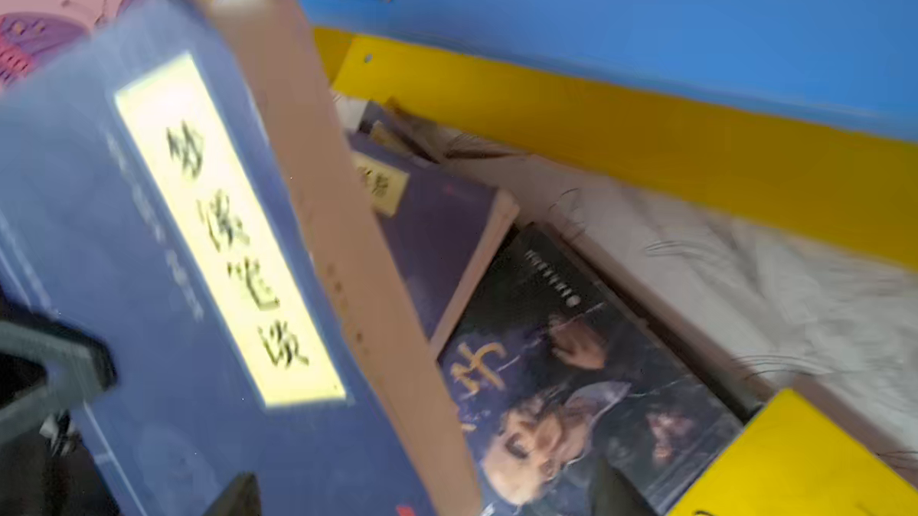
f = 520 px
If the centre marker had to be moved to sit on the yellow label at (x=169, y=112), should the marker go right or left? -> Left.
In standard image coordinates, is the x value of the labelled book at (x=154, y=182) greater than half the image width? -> No.
